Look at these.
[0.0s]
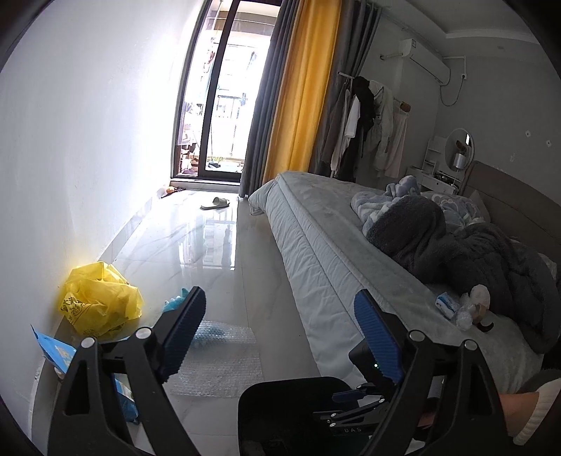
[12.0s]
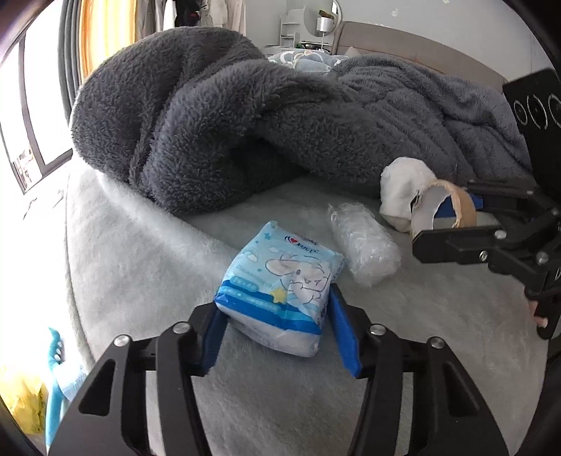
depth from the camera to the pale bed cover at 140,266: 12.9 centimetres
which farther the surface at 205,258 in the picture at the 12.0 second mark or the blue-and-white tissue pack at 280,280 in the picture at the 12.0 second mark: the surface at 205,258 in the picture at the 12.0 second mark
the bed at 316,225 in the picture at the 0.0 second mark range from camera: 66.5 centimetres
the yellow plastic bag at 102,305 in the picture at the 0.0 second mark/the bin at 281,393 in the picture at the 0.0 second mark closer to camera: the bin
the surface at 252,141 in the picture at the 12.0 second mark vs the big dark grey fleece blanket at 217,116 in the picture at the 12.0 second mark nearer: the big dark grey fleece blanket at 217,116 in the picture at the 12.0 second mark
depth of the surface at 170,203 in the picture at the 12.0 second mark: 14.8 centimetres
